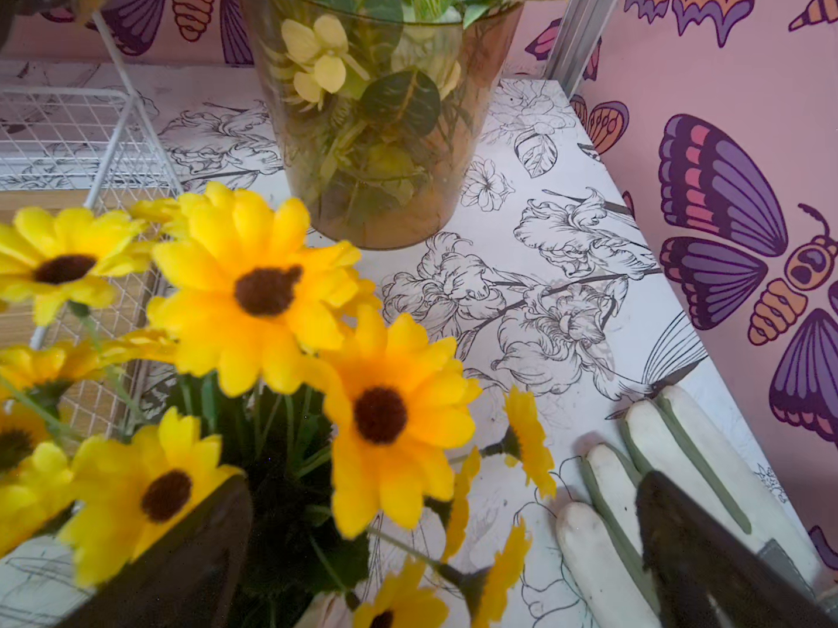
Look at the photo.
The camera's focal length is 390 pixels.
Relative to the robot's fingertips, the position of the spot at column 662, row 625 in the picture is lower.
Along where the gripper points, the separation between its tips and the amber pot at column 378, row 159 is 18.0 centimetres.
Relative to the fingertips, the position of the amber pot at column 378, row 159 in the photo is higher.
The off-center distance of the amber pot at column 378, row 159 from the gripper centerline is 4.2 centimetres to the left.
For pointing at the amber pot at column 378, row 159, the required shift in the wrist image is up.
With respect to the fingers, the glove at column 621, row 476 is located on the right.
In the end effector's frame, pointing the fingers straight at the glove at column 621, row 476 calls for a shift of 10.3 centimetres to the right and 11.6 centimetres down.
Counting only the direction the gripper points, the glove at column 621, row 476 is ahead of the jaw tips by 9.6 centimetres.
